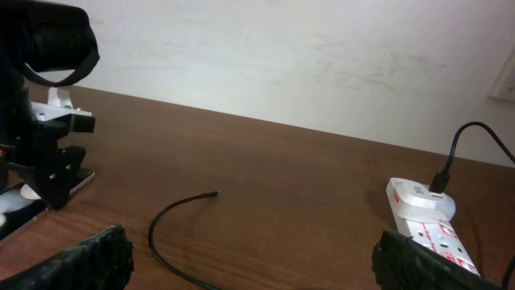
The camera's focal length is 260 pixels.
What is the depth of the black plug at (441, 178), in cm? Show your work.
Actual span ~ 3.1 cm
Opposite edges: (435, 192), (445, 170)
Apparent span = sqrt((445 - 435)**2 + (192 - 170)**2) = 24 px
Depth = focal length * actual span / apparent span = 260 * 3.1 / 24 = 33.6 cm
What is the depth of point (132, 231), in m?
0.308
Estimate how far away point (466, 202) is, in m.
0.431
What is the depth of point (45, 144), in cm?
27.9
